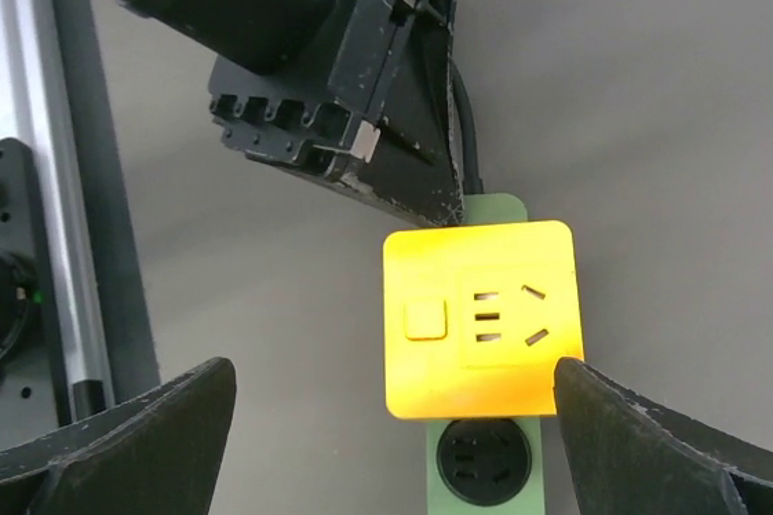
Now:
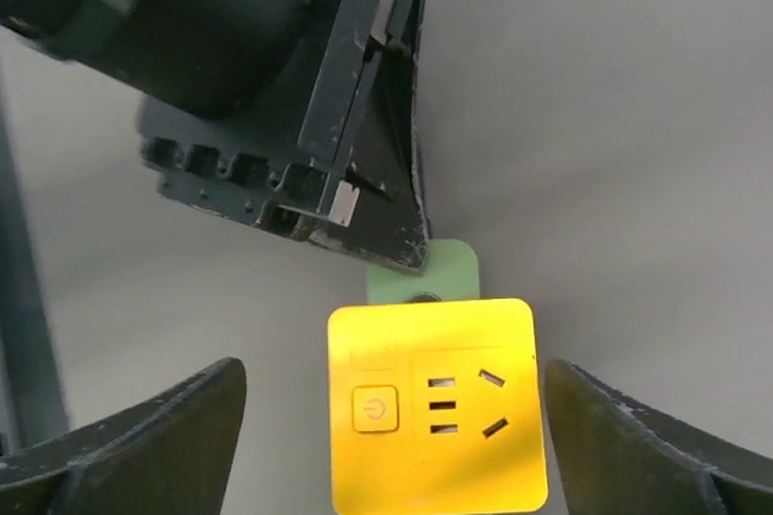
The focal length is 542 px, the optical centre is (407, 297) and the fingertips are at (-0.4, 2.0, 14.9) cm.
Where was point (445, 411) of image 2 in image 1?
[490, 322]
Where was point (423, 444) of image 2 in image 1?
[469, 350]
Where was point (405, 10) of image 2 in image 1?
out of view
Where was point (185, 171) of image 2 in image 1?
[242, 120]
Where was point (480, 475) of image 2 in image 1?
[523, 380]
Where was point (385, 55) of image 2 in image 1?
[417, 20]
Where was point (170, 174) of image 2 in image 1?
[231, 126]
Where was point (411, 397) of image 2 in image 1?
[458, 309]
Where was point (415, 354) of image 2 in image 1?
[462, 271]
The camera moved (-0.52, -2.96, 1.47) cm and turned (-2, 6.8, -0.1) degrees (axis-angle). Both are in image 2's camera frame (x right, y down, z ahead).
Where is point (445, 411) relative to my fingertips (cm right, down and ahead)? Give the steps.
In image 1: (490, 322)
Lens distortion: small
Corrected for the turn = (490, 322) rotated by (2, -6.8, 0.1) degrees = (425, 303)
Parallax in y = 303 - 411 = -108 px
Pixels from centre = 303 - 297 = 6 px
Depth = (focal length * move down - pixels from centre * move ahead) / parallax = (542 * (-2.96) - 6 * 1.47) / (-108) = (-1604.32 - 8.82) / (-108) = -1613.14 / (-108) = 14.9 cm
Right of the camera = (x - centre x) * depth / focal length = (445 - 407) * 14.9 / 542 = 1.0 cm
Down from the camera = (y - centre y) * depth / focal length = (411 - 297) * 14.9 / 542 = 3.1 cm
Offset = (right, down, depth) - fingertips = (1.0, 3.1, 14.9) - (-0.4, 2.0, 14.9) = (1.4, 1.1, 0.0) cm
Would closing now pinch that exact spot? yes
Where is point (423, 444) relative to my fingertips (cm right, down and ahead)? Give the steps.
In image 1: (469, 350)
Lens distortion: small
Corrected for the turn = (469, 350) rotated by (2, -6.8, 0.1) degrees = (404, 331)
Parallax in y = 331 - 444 = -113 px
Pixels from centre = 331 - 297 = 34 px
Depth = (focal length * move down - pixels from centre * move ahead) / parallax = (542 * (-2.96) - 34 * 1.47) / (-113) = (-1604.32 - 49.98) / (-113) = -1654.3 / (-113) = 14.6 cm
Right of the camera = (x - centre x) * depth / focal length = (423 - 407) * 14.6 / 542 = 0.4 cm
Down from the camera = (y - centre y) * depth / focal length = (444 - 297) * 14.6 / 542 = 4.0 cm
Offset = (right, down, depth) - fingertips = (0.4, 4.0, 14.6) - (-0.4, 2.0, 14.9) = (0.8, 2.0, -0.3) cm
Would closing now pinch that exact spot? maybe
